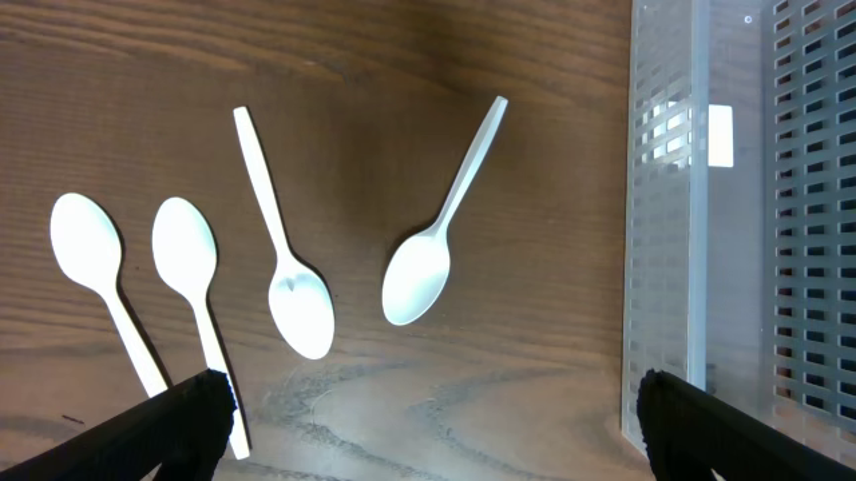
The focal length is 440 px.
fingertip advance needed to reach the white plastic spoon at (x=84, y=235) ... 17 cm.
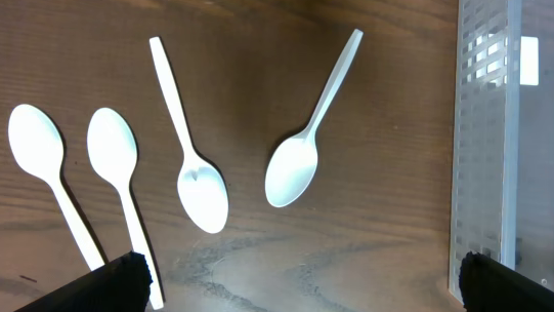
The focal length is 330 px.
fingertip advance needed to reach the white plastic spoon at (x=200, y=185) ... 17 cm.
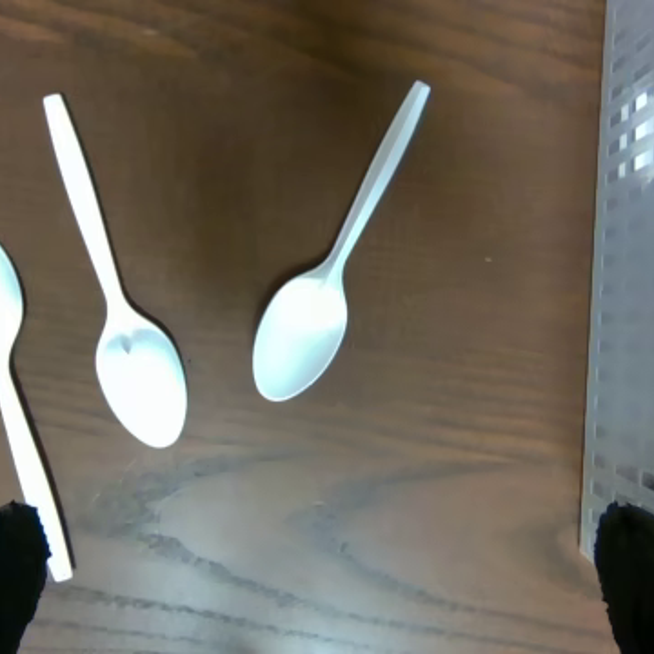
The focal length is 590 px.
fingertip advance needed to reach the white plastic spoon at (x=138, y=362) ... 17 cm.
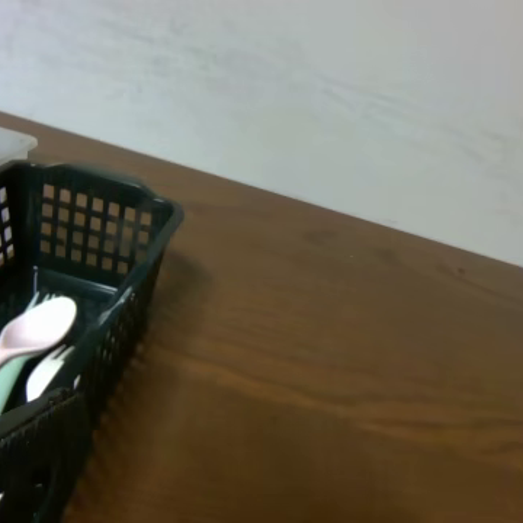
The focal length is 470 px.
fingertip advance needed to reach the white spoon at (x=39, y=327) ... 17 cm.
